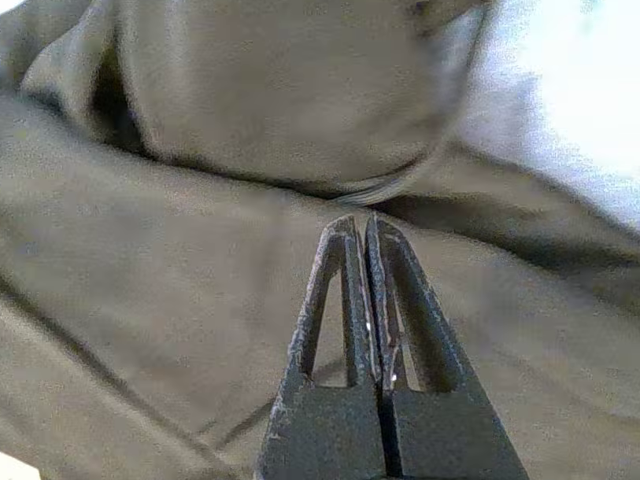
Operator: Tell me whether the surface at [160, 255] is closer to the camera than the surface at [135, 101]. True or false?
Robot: false
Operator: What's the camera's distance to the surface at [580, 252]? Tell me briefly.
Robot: Roughly 20.9 centimetres.
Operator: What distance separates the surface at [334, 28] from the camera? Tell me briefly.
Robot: About 15.9 centimetres from the camera.
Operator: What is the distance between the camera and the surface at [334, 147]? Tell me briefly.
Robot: 19.8 centimetres from the camera.
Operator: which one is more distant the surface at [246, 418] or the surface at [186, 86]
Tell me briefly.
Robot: My answer is the surface at [246, 418].
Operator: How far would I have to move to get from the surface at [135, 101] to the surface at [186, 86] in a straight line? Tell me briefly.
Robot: The distance is about 3.0 centimetres.
